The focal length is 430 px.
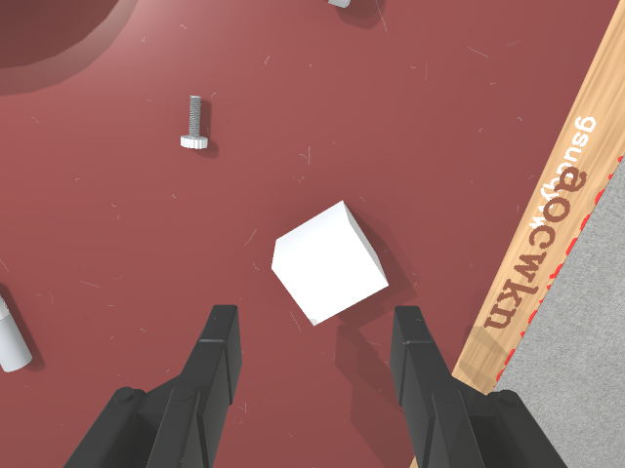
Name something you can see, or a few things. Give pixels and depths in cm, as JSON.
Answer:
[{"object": "bolt", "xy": [194, 127], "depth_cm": 19.6}, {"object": "block", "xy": [327, 264], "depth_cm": 19.1}]

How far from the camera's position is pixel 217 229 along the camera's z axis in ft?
0.728

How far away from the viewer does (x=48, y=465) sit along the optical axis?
0.278m

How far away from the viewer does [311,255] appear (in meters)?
0.189

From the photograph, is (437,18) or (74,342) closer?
(437,18)

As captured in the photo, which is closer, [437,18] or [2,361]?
[437,18]

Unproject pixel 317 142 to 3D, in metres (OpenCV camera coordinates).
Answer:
(0.003, -0.044, 0.207)

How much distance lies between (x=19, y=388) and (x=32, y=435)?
3.7 centimetres

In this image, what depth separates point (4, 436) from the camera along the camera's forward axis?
269mm

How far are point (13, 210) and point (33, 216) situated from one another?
0.033ft

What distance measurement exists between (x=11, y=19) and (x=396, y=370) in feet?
0.709

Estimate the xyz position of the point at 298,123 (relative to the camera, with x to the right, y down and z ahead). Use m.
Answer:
(-0.007, -0.053, 0.204)

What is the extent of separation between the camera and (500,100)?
7.93 inches

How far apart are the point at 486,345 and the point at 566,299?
1.207 meters

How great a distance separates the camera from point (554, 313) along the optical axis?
1277 mm

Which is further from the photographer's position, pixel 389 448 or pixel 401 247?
pixel 389 448

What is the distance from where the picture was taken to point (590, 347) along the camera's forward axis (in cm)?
132.3

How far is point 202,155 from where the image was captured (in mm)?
208
